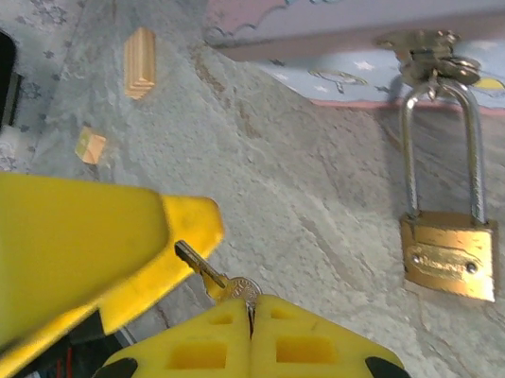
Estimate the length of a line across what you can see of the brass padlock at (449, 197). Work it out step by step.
True size ≈ 7.1 cm
Endpoints: (449, 78), (449, 291)
Apparent size = 291 − 78 = 213 px
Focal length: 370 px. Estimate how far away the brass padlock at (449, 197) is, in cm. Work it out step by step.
Depth = focal length × true size / apparent size = 370 × 7.1 / 213 = 12.3 cm
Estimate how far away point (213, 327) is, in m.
0.076
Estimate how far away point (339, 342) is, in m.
0.068
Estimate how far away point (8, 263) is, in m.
0.066
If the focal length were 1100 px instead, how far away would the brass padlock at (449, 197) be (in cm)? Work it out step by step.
Depth = focal length × true size / apparent size = 1100 × 7.1 / 213 = 36.7 cm
